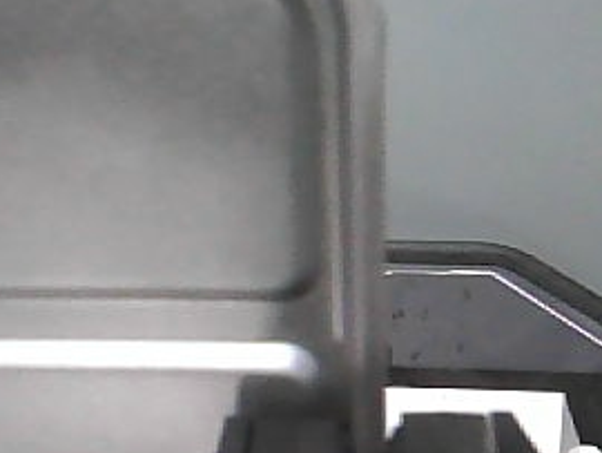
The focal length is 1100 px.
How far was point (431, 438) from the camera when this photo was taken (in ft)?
0.371

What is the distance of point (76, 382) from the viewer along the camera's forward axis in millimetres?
150

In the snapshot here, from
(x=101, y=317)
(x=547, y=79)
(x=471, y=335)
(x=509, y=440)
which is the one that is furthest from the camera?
(x=471, y=335)

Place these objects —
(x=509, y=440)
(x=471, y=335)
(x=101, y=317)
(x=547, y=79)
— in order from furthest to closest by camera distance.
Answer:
(x=471, y=335) → (x=547, y=79) → (x=101, y=317) → (x=509, y=440)

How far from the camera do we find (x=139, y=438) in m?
0.153

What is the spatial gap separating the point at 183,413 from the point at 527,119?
0.832m

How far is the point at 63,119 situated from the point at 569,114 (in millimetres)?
832

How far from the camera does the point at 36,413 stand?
153 mm

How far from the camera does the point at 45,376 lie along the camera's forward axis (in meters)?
0.151

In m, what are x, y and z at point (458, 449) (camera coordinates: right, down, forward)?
(0.016, 0.023, 0.111)

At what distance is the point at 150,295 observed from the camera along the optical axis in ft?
0.481

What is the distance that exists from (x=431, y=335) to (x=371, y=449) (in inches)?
45.10

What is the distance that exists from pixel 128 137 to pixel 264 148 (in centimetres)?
1.7

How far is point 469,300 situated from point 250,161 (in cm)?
111.9

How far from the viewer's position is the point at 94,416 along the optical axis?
0.498 feet

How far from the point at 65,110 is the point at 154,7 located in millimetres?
18

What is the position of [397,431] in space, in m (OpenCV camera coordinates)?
(0.010, 0.021, 0.115)

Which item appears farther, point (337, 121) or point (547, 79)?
point (547, 79)

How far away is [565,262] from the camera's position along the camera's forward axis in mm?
1049

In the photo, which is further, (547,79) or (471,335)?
(471,335)

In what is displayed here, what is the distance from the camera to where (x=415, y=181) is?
1.210m

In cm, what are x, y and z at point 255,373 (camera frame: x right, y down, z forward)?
(-0.6, 1.9, 14.3)
